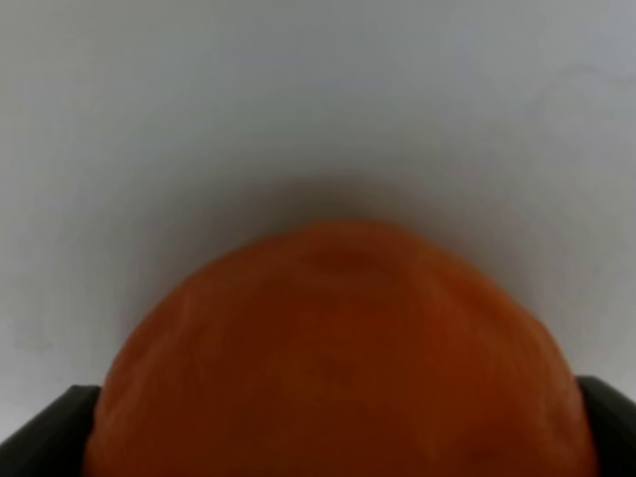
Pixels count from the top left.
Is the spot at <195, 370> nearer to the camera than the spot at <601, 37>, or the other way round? The spot at <195, 370> is closest.
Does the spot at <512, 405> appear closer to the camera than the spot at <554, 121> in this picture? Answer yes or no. yes
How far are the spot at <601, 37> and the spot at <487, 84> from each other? It comes to 0.8 inches.
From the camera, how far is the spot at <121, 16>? Approximately 4.9 inches.
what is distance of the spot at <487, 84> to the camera It's 5.0 inches away.
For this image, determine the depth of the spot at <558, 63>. The camera is 5.0 inches from the spot at <558, 63>.
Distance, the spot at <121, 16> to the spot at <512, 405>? Looks like 3.5 inches.
